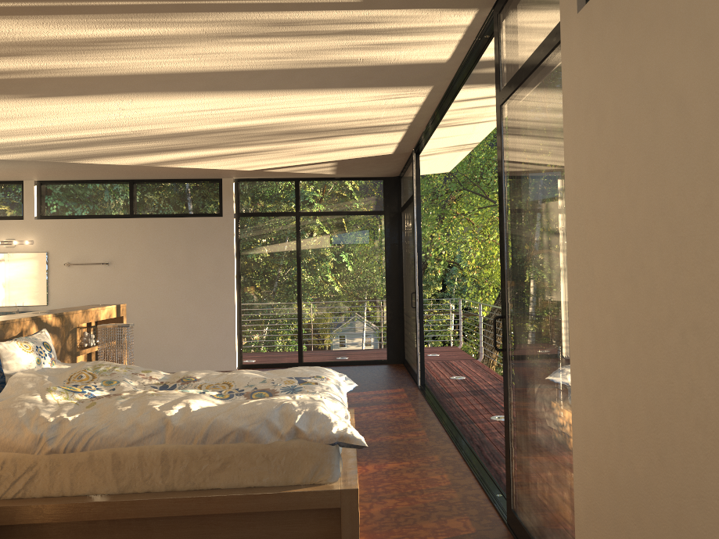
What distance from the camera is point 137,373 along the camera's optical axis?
4.28 m

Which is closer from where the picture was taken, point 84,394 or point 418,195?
point 84,394

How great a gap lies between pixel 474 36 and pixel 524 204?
4.32 ft

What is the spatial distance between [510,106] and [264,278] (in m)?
6.49

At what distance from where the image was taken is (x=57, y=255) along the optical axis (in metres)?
9.00

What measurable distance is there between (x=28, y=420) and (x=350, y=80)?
8.17 feet

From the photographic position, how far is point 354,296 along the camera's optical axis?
9181mm

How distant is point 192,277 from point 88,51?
616cm

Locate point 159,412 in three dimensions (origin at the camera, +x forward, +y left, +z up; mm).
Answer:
(3266, 914, -657)

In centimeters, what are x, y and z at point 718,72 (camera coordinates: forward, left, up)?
(126, -68, 37)

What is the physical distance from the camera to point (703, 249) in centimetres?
133

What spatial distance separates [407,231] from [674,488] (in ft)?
22.3

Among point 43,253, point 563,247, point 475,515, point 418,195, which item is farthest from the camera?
point 43,253

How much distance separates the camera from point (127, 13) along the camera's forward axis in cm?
271

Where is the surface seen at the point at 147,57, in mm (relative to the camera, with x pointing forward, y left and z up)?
(3230, 970, 974)

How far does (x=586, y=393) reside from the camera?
80.2 inches

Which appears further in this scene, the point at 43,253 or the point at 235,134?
the point at 43,253

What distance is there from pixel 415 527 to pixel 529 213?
5.27ft

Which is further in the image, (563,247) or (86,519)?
(86,519)

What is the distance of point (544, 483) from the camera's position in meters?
2.63

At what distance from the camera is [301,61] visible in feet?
11.9

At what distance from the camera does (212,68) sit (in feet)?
11.6

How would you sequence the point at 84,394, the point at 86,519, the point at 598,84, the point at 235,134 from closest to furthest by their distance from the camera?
the point at 598,84 → the point at 86,519 → the point at 84,394 → the point at 235,134
